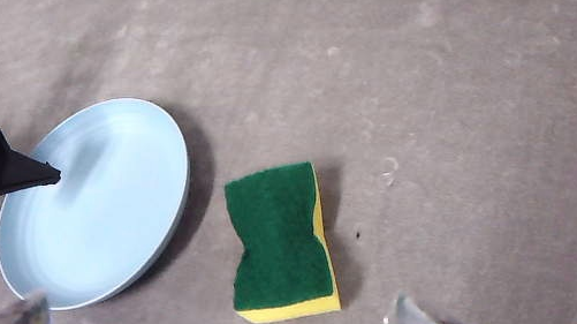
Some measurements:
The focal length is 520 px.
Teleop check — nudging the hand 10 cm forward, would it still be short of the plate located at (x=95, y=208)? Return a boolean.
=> true
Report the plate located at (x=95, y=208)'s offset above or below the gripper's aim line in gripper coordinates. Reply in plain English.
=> Go 10.1 cm down.
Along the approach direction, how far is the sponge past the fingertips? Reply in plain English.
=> About 19.9 cm along the axis.
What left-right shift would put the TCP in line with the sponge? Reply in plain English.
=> Maybe 3.9 cm to the right.
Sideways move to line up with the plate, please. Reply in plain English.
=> Something like 11.6 cm to the left.
